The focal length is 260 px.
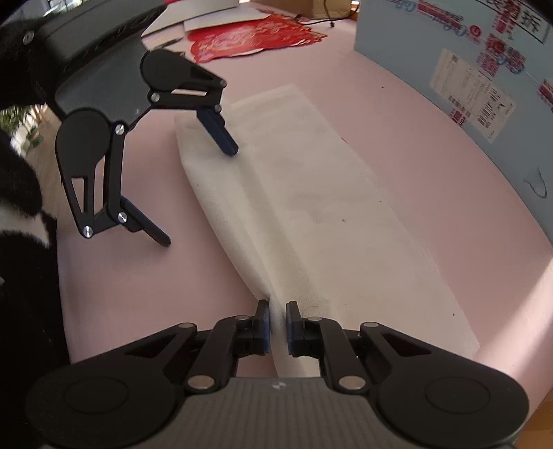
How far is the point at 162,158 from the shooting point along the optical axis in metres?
0.248

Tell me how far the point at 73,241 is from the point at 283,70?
36.0 cm

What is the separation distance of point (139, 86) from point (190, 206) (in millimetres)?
115

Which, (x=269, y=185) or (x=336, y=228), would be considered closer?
(x=336, y=228)

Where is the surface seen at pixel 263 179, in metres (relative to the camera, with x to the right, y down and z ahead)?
(-0.014, -0.061, 0.228)

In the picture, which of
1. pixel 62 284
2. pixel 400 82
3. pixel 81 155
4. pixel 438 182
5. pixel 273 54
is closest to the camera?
pixel 81 155

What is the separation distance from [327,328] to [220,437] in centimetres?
6.2

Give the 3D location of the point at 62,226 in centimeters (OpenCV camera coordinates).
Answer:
(-24.5, -2.4, 21.7)

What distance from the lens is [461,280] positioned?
0.186 m

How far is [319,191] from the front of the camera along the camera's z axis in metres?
0.212

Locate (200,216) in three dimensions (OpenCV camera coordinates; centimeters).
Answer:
(-6.7, -2.7, 21.6)

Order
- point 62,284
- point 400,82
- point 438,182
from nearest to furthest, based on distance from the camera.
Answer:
point 62,284 < point 438,182 < point 400,82

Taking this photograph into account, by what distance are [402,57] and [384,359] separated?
16.87 inches

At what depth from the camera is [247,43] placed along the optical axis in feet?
1.224

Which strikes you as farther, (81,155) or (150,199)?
(150,199)

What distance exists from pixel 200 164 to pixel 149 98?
3.46 inches

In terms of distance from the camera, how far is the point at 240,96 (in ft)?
0.954

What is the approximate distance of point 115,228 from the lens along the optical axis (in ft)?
0.700

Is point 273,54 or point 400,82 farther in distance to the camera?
point 273,54

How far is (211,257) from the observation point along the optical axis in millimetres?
200

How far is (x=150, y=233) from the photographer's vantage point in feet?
0.597

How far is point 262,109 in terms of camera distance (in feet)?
0.903

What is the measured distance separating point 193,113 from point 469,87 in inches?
14.14
